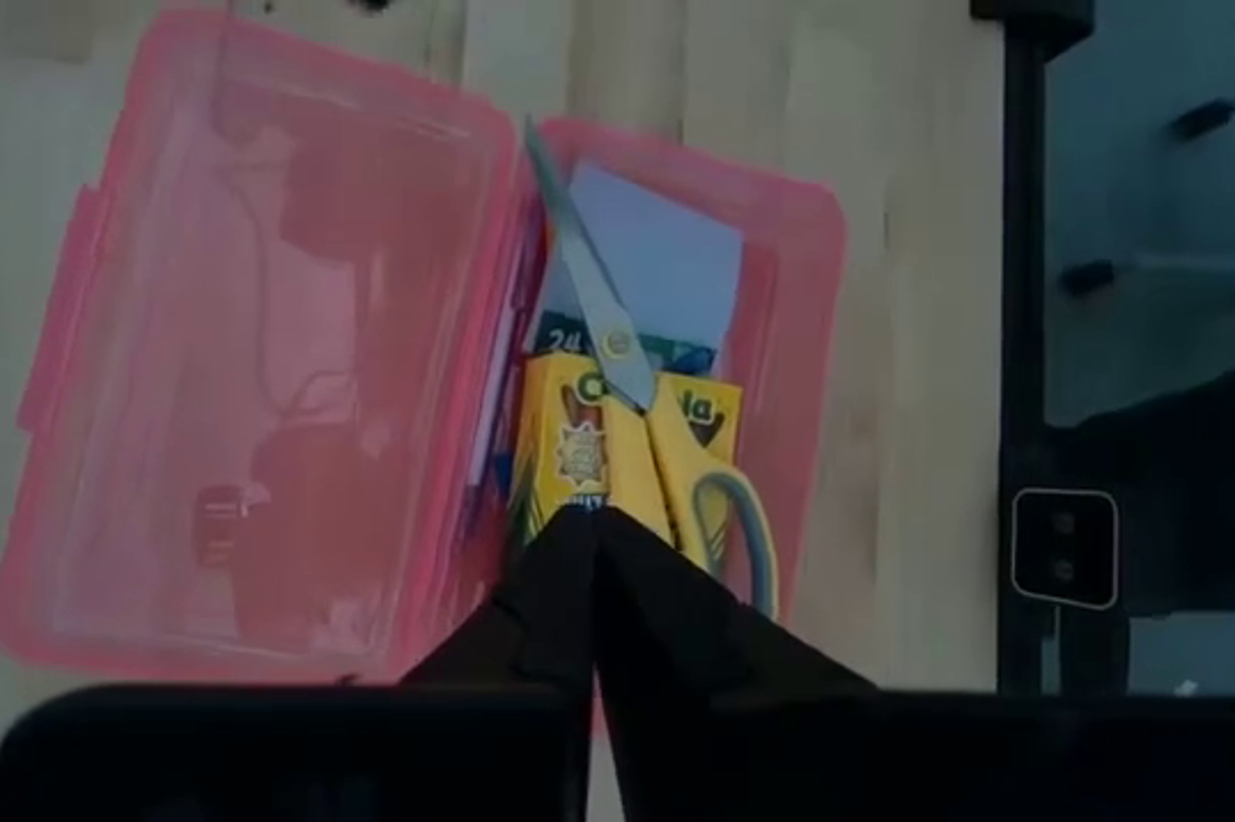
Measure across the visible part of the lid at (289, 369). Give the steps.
Physical span ≈ 15.8 cm
Opposite edges: (47, 319), (476, 409)
Span in pixels = √((476 - 47)² + (409 - 319)²) = 438 px
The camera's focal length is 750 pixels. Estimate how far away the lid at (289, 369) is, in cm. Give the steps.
Depth = focal length × physical span / span in pixels = 750 × 15.8 / 438 = 27.1 cm
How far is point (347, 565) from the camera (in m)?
0.274
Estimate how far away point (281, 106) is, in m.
0.282
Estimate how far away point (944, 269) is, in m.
0.323
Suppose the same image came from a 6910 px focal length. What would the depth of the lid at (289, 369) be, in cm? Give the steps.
Depth = focal length × physical span / span in pixels = 6910 × 15.8 / 438 = 249.3 cm
